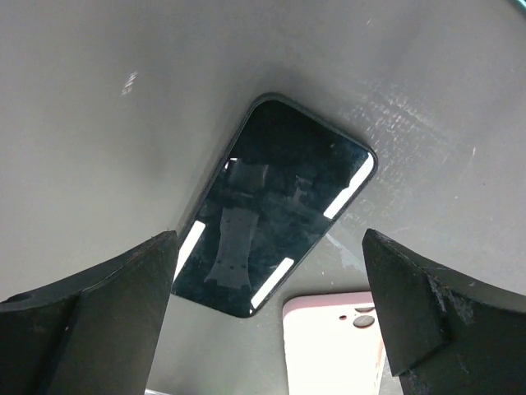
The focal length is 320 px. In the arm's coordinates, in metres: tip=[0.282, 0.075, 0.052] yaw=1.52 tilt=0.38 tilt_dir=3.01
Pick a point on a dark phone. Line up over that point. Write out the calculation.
Dark phone: pixel (274, 190)
Where the gripper would land: (267, 205)
Offset right in the picture: about 0.004 m
Offset up in the picture: about 0.009 m
Picture right, in the arm's axes = (cos(yaw), sin(yaw)) = (cos(1.52), sin(1.52)) = (0.051, 0.999)
Picture up, in the arm's axes = (-sin(yaw), cos(yaw)) = (-0.999, 0.051)
Move = offset right * picture right + offset up * picture up = 0.004 * (0.051, 0.999) + 0.009 * (-0.999, 0.051) = (-0.009, 0.004) m
Target = tip + move = (0.282, 0.075) + (-0.009, 0.004) = (0.273, 0.079) m
Length of the move = sqrt((-0.009)^2 + 0.004^2) = 0.010 m
Already lined up (within 0.02 m)? 0.010 < 0.02, so yes
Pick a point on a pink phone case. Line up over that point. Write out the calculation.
Pink phone case: pixel (334, 346)
Where the gripper would land: (267, 205)
Offset right in the picture: about 0.051 m
Offset up in the picture: about -0.137 m
Picture right, in the arm's axes = (cos(yaw), sin(yaw)) = (cos(1.52), sin(1.52)) = (0.051, 0.999)
Picture up, in the arm's axes = (-sin(yaw), cos(yaw)) = (-0.999, 0.051)
Move = offset right * picture right + offset up * picture up = 0.051 * (0.051, 0.999) + (-0.137) * (-0.999, 0.051) = (0.139, 0.044) m
Target = tip + move = (0.282, 0.075) + (0.139, 0.044) = (0.421, 0.119) m
Length of the move = sqrt(0.139^2 + 0.044^2) = 0.146 m
Already lined up (within 0.02 m)? 0.146 >= 0.02, so no
